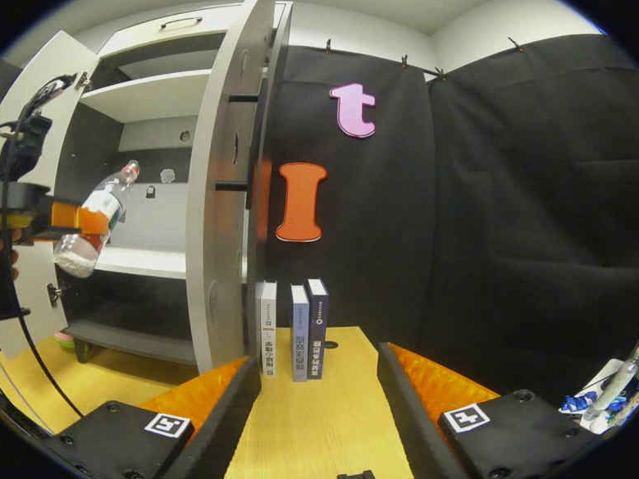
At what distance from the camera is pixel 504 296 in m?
0.720

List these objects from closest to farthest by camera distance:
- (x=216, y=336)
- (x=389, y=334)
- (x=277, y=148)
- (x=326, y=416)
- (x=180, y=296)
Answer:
1. (x=216, y=336)
2. (x=326, y=416)
3. (x=180, y=296)
4. (x=277, y=148)
5. (x=389, y=334)

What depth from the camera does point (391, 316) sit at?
3.322 ft

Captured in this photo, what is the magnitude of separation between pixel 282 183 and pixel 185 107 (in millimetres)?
446

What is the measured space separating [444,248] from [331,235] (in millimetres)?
462

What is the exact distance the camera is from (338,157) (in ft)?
3.098

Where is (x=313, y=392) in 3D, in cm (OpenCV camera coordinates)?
(-1.1, 43.5, 55.3)

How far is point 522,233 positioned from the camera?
2.254 feet

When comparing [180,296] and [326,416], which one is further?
[180,296]

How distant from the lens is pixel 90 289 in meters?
0.527

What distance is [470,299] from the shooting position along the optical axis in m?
0.843

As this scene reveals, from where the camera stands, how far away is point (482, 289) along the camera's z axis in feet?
2.641

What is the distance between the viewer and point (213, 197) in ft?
0.695

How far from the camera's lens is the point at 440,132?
97.6cm

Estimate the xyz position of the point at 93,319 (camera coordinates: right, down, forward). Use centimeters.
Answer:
(-62.3, 25.0, 48.7)

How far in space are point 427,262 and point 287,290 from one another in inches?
22.81

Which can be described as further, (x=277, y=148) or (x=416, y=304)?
(x=416, y=304)

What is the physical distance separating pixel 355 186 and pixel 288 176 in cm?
25.5

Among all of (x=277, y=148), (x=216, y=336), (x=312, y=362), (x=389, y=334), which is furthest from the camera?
(x=389, y=334)

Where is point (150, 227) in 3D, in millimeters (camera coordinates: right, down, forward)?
(-496, -42, 654)

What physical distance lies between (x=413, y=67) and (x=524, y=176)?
799mm

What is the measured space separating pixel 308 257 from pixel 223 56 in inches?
32.33

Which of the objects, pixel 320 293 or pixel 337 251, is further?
pixel 337 251
